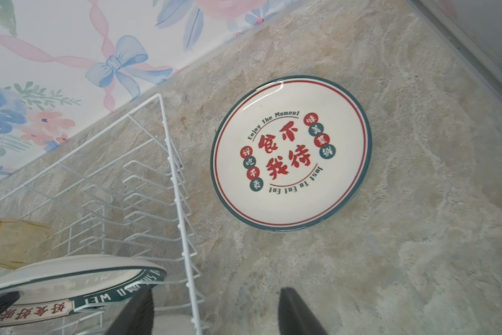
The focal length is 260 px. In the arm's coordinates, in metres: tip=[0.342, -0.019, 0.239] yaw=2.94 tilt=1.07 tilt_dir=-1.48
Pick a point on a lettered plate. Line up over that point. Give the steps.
Lettered plate: pixel (289, 152)
Spot straight below the gripper: (313, 309)
Gap right in the picture ≈ 0.004 m
Gap up in the picture ≈ 0.164 m
Picture right, in the arm's axes = (cos(yaw), sin(yaw)) = (cos(2.94), sin(2.94)) = (-0.980, 0.200)
Picture up, in the arm's axes = (-sin(yaw), cos(yaw)) = (-0.200, -0.980)
Move = gap right × picture right + gap up × picture up = 0.004 × (-0.980, 0.200) + 0.164 × (-0.200, -0.980) = (-0.037, -0.160) m
New position = tip + move = (0.342, -0.019) + (-0.037, -0.160) = (0.305, -0.179) m
Length of the move = √((-0.037)² + (-0.160)²) = 0.164 m
Lined up to begin with (within 0.02 m)? 0.164 ≥ 0.02, so no
